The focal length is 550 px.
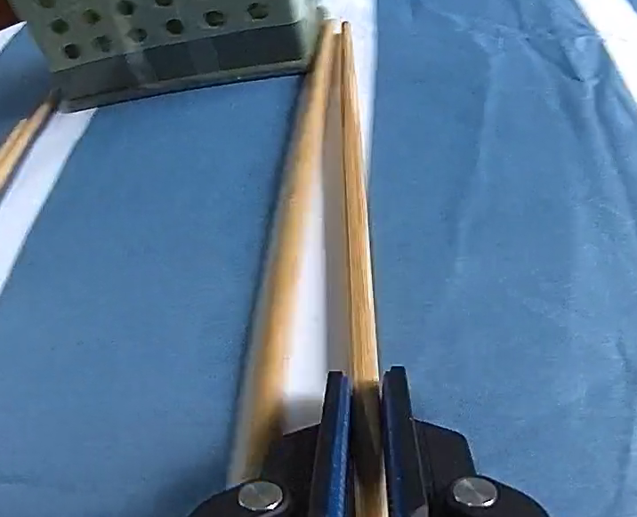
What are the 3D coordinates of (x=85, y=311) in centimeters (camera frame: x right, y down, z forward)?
(-7.6, 1.7, 16.7)

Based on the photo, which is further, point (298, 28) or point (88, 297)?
point (298, 28)

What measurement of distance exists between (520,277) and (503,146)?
5.4cm

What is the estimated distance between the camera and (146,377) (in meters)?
0.148

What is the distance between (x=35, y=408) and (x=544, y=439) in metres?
0.144

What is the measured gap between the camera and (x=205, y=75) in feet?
0.753

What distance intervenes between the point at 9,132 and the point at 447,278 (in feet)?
0.775

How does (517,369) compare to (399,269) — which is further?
(399,269)

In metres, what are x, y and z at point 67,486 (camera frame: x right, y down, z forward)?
(-0.071, 0.062, 0.131)

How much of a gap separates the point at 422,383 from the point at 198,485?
62 millimetres

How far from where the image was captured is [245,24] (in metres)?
0.210

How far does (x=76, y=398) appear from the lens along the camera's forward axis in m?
0.148

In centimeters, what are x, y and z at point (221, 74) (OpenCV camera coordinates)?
(-4.4, -8.0, 22.8)

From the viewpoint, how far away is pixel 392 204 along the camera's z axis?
0.557ft

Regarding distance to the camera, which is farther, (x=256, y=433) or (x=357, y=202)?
(x=357, y=202)

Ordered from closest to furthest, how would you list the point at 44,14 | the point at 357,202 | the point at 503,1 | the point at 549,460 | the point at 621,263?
the point at 549,460 < the point at 621,263 < the point at 357,202 < the point at 44,14 < the point at 503,1

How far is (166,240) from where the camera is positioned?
0.587ft

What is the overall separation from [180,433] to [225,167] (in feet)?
0.323

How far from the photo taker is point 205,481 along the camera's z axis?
127 millimetres

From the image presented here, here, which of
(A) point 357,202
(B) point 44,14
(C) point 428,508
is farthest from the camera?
(B) point 44,14

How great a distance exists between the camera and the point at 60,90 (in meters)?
0.258

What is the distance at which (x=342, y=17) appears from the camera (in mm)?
249

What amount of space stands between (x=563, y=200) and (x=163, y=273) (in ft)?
0.419
